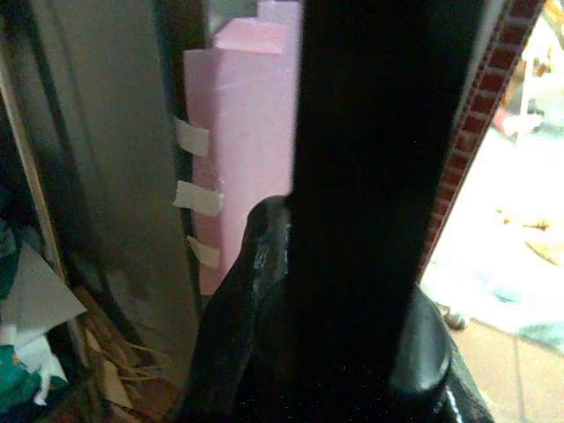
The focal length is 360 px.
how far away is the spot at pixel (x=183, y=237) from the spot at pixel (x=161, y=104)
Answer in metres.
0.186 metres
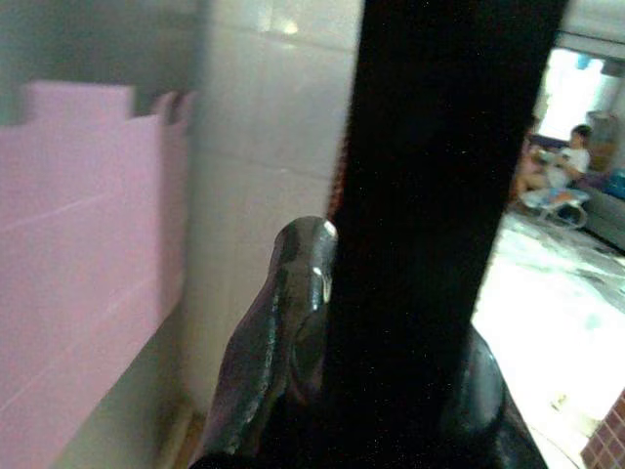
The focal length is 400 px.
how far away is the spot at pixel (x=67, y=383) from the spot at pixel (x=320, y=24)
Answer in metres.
0.686 metres
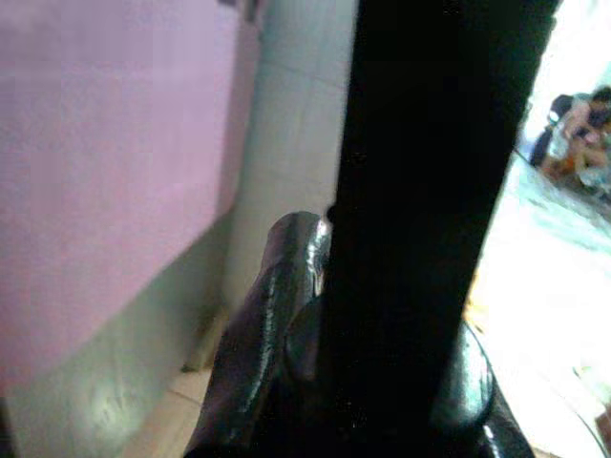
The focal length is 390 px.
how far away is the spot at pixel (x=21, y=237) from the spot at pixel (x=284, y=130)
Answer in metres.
0.637 metres
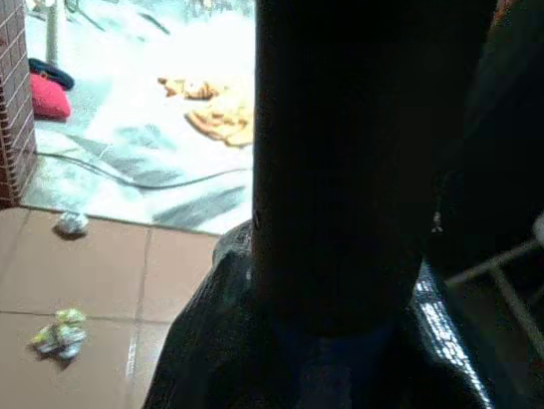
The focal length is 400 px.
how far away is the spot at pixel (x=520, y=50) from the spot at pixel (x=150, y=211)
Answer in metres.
0.969 metres
